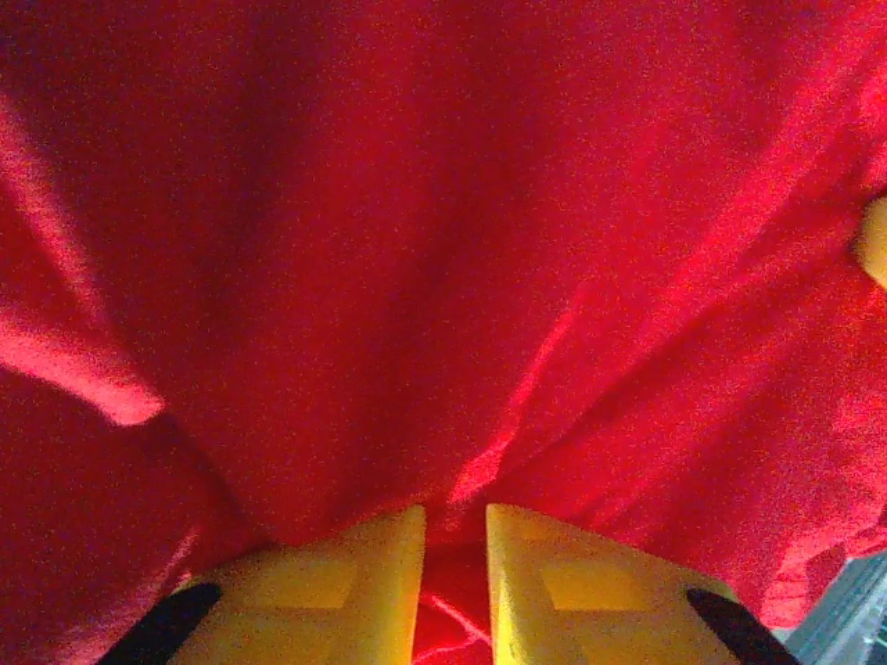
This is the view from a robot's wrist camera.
[request] In this picture, the red cloth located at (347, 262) is left of the gripper or right?
[reply] left
[request] Please report the distance between the lens and the red cloth. (Unit: cm) Number only.
[reply] 7.0
